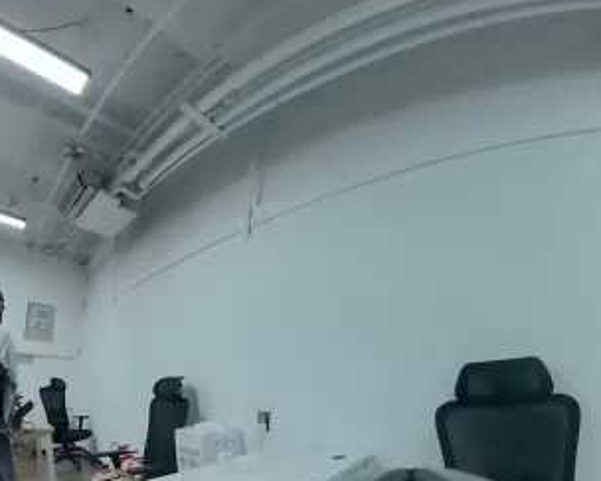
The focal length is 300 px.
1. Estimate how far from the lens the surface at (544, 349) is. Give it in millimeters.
780 millimeters
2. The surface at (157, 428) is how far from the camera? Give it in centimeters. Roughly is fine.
184 centimeters
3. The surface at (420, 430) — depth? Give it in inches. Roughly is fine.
38 inches
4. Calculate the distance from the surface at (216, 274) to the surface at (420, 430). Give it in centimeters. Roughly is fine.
173 centimeters
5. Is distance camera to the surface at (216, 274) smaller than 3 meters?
Yep
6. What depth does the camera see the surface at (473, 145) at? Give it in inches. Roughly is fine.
51 inches
